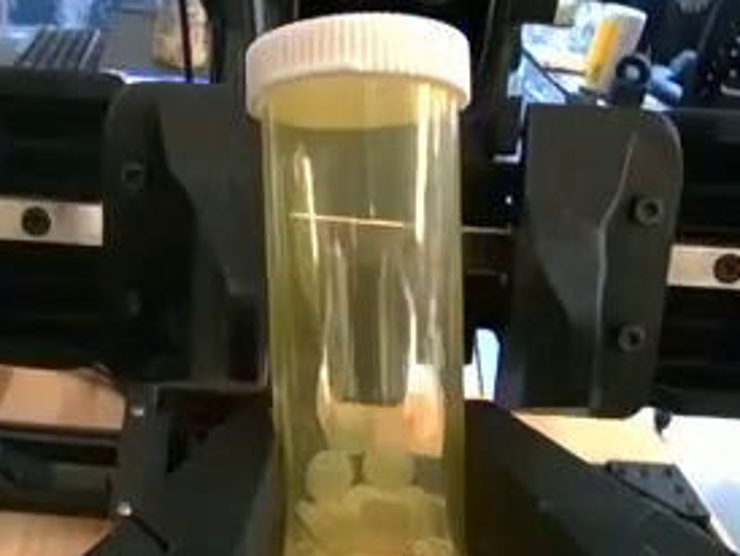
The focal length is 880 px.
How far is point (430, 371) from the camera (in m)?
0.100
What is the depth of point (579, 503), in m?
0.077
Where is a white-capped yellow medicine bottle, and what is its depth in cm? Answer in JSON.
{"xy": [360, 76], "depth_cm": 9.6}
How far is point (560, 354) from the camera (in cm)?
12.2
